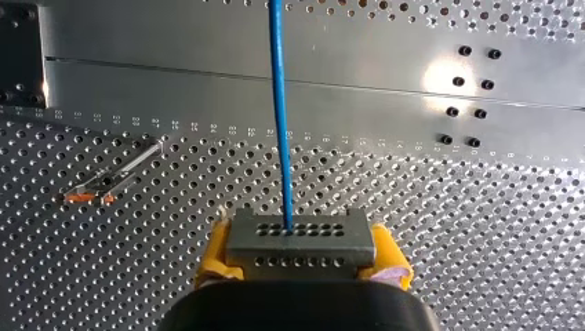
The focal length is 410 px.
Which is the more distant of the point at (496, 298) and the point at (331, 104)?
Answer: That's the point at (496, 298).
